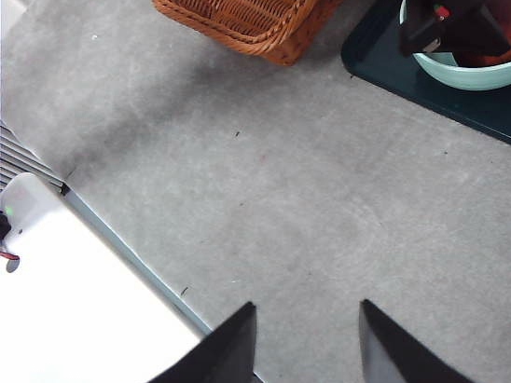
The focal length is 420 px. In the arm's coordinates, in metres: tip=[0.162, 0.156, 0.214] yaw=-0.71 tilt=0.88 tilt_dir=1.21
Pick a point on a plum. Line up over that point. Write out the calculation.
Plum: pixel (507, 24)
Spot straight below the gripper: (414, 371)
Error right in the image ~ 0.095 m
Error up in the image ~ 0.219 m
Image right, in the arm's axes = (cos(yaw), sin(yaw)) = (cos(-0.71), sin(-0.71)) = (0.758, -0.652)
Image up, in the arm's axes = (-sin(yaw), cos(yaw)) = (0.652, 0.758)
Move = error right * image right + error up * image up = 0.095 * (0.758, -0.652) + 0.219 * (0.652, 0.758) = (0.215, 0.104) m
Goal = tip + move = (0.162, 0.156) + (0.215, 0.104) = (0.377, 0.260) m
Distance to move = sqrt(0.215**2 + 0.104**2) = 0.239 m
Already lined up (within 0.02 m)? 0.239 >= 0.02, so no
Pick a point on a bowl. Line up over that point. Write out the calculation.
Bowl: pixel (494, 71)
Spot straight below the gripper: (414, 371)
Error right in the image ~ 0.080 m
Error up in the image ~ 0.183 m
Image right, in the arm's axes = (cos(yaw), sin(yaw)) = (cos(-0.71), sin(-0.71)) = (0.758, -0.652)
Image up, in the arm's axes = (-sin(yaw), cos(yaw)) = (0.652, 0.758)
Move = error right * image right + error up * image up = 0.080 * (0.758, -0.652) + 0.183 * (0.652, 0.758) = (0.180, 0.087) m
Goal = tip + move = (0.162, 0.156) + (0.180, 0.087) = (0.342, 0.243) m
Distance to move = sqrt(0.180**2 + 0.087**2) = 0.200 m
Already lined up (within 0.02 m)? 0.200 >= 0.02, so no
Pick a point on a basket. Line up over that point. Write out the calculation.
Basket: pixel (251, 15)
Spot straight below the gripper: (414, 371)
Error right in the image ~ -0.130 m
Error up in the image ~ 0.359 m
Image right, in the arm's axes = (cos(yaw), sin(yaw)) = (cos(-0.71), sin(-0.71)) = (0.758, -0.652)
Image up, in the arm's axes = (-sin(yaw), cos(yaw)) = (0.652, 0.758)
Move = error right * image right + error up * image up = -0.130 * (0.758, -0.652) + 0.359 * (0.652, 0.758) = (0.136, 0.357) m
Goal = tip + move = (0.162, 0.156) + (0.136, 0.357) = (0.298, 0.513) m
Distance to move = sqrt(0.136**2 + 0.357**2) = 0.382 m
Already lined up (within 0.02 m)? 0.382 >= 0.02, so no
